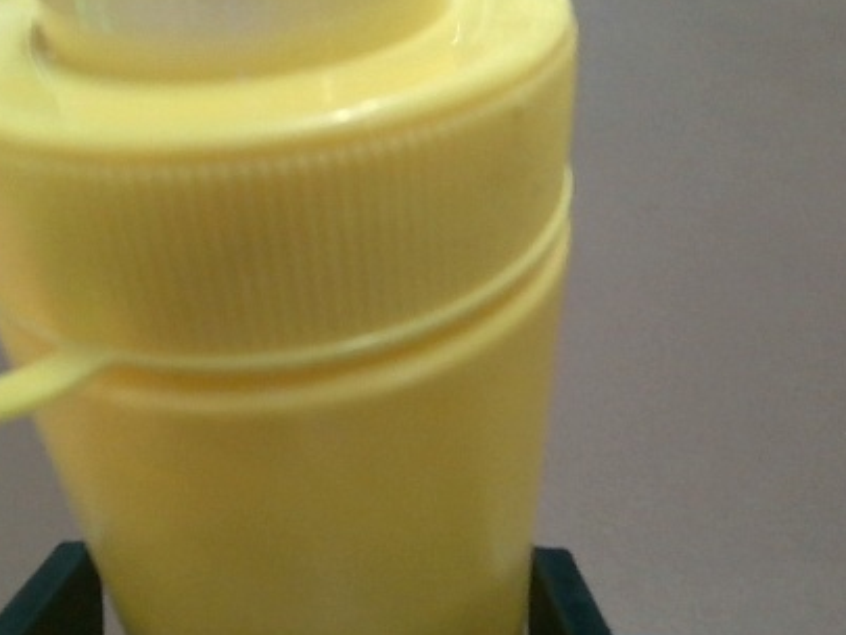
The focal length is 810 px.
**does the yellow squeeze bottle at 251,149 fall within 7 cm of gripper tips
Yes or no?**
No

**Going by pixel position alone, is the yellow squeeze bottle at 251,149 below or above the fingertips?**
Above

